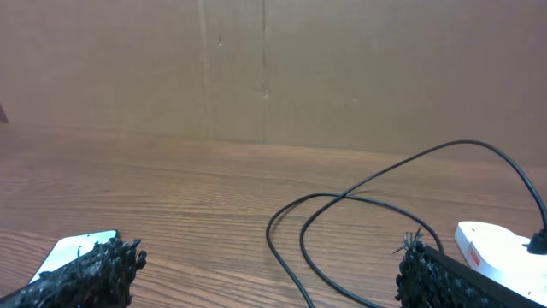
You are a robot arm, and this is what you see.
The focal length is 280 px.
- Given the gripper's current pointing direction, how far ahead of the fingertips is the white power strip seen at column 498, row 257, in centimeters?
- The forward distance from the fingertips along the gripper's axis to the white power strip seen at column 498, row 257 is 12.7 centimeters.
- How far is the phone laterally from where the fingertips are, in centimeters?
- In the left-right direction, the phone is displaced from the claw by 26.2 centimeters to the left.
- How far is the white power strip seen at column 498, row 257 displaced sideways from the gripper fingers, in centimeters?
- Laterally, the white power strip seen at column 498, row 257 lies away from the gripper tips by 21.6 centimeters to the right.
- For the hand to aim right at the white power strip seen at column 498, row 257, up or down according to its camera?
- For the fingers to point right at the white power strip seen at column 498, row 257, the wrist-cam view says move down.
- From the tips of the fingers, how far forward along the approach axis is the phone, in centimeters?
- For the fingertips to be even with the phone, the arm must advance 19.5 centimeters.
